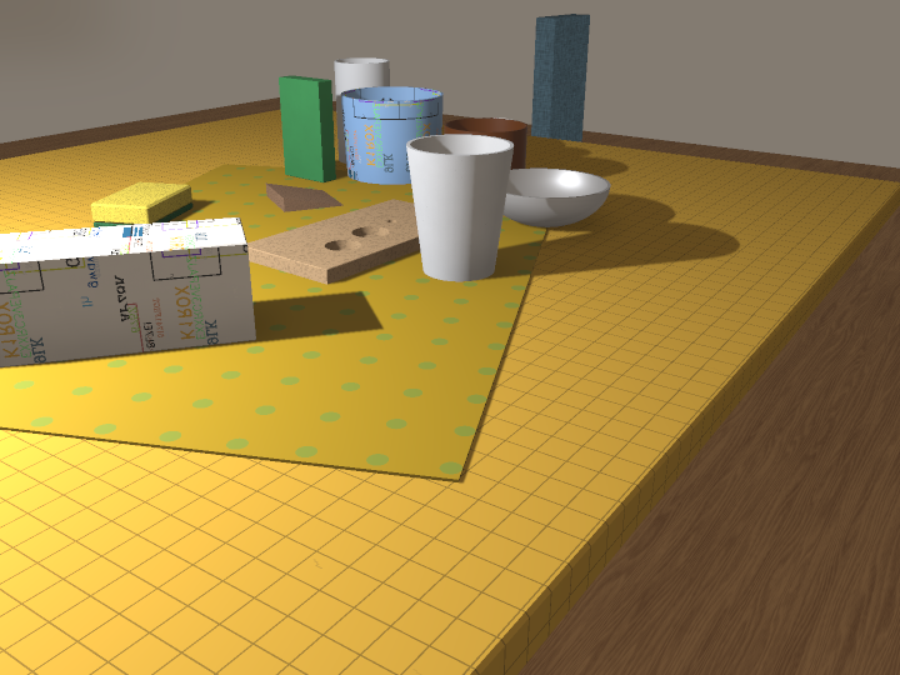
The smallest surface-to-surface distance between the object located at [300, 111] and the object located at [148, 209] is 164 mm.
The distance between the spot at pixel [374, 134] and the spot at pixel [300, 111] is 92 mm.
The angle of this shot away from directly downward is 66 deg.
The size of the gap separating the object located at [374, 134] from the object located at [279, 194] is 58 mm.
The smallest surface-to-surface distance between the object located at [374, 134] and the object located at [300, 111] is 15 mm.
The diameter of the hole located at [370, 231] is 35 mm.
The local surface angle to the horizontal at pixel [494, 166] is 83 deg.
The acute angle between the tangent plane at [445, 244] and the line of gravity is 7 deg.
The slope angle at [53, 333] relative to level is 90 deg.
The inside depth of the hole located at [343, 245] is 9 mm.
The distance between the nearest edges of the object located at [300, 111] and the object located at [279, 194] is 35 mm.
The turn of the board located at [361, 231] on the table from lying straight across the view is 53 deg.
